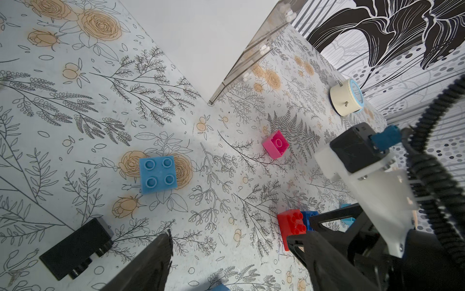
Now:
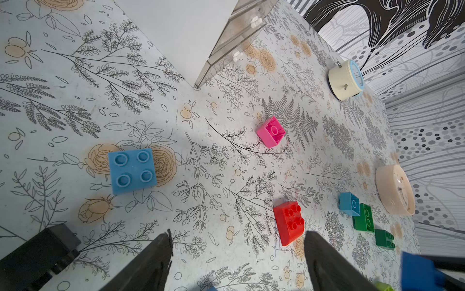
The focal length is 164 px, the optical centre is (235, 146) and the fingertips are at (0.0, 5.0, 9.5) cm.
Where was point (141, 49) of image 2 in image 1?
[166, 71]
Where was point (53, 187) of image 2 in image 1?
[93, 186]
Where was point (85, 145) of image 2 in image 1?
[119, 152]
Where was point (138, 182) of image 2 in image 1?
[163, 184]
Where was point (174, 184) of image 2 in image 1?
[189, 188]
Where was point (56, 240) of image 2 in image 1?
[95, 231]
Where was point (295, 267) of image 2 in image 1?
[297, 272]
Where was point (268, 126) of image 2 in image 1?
[273, 139]
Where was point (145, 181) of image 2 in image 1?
[168, 184]
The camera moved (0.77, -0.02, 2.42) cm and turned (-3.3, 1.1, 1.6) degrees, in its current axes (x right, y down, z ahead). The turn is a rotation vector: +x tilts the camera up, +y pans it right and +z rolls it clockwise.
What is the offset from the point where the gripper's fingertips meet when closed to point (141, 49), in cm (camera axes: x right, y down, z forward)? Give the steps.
Same point in image 1: (166, 71)
Lens distortion: small
Without the rotation = (166, 71) rotated by (3.3, -1.1, -1.6) degrees = (158, 61)
Shift in x = 158 - 141 = 17 px
Pixels from centre = 158 - 235 = -77 px
Depth = (focal length * move right - pixels from centre * move ahead) / shift = (164 * 0.77 - (-77) * 2.42) / 17 = (126.28 - (-186.34)) / 17 = 312.62 / 17 = 18.4 cm
Right of the camera ≈ -10.5 cm
Down from the camera ≈ -10.2 cm
From the fingertips = (right, down, depth) - fingertips = (-10.5, -10.2, 18.4) - (0.0, 5.0, 9.5) = (-10.5, -15.2, 8.9) cm
Between the fingers? no
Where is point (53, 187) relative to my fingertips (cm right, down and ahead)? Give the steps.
Same point in image 1: (93, 186)
Lens distortion: small
Without the rotation = (93, 186) rotated by (3.3, -1.1, -1.6) degrees = (90, 181)
Shift in x = 90 - 53 = 37 px
Pixels from centre = 90 - 235 = -145 px
Depth = (focal length * move right - pixels from centre * move ahead) / shift = (164 * 0.77 - (-145) * 2.42) / 37 = (126.28 - (-350.9)) / 37 = 477.18 / 37 = 12.9 cm
Right of the camera ≈ -14.4 cm
Down from the camera ≈ 3.0 cm
From the fingertips = (right, down, depth) - fingertips = (-14.4, 3.0, 12.9) - (0.0, 5.0, 9.5) = (-14.4, -2.0, 3.4) cm
Between the fingers? no
